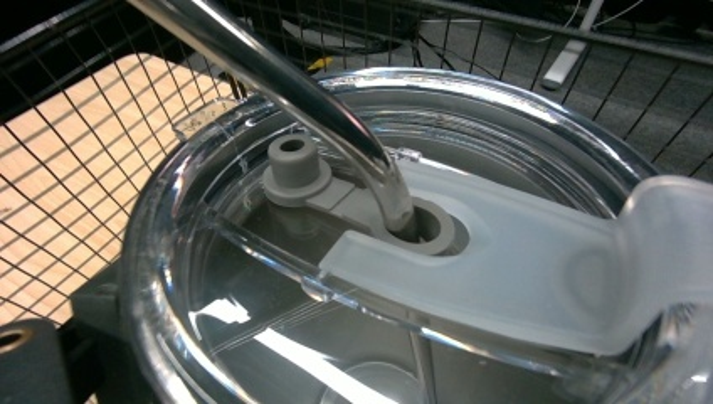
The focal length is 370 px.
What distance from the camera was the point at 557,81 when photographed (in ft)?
4.233
